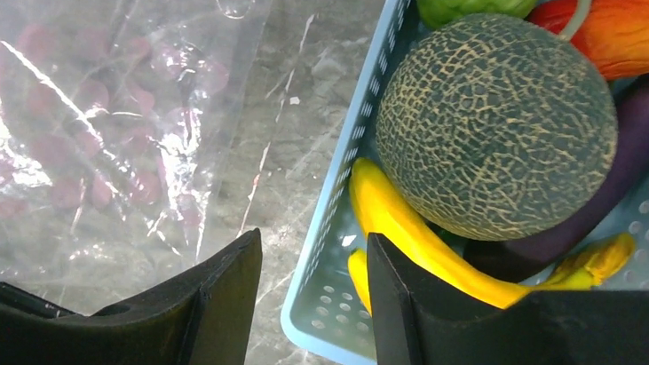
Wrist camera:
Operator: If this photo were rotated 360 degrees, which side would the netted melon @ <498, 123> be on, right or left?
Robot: right
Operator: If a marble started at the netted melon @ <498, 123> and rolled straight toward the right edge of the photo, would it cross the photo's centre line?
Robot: no
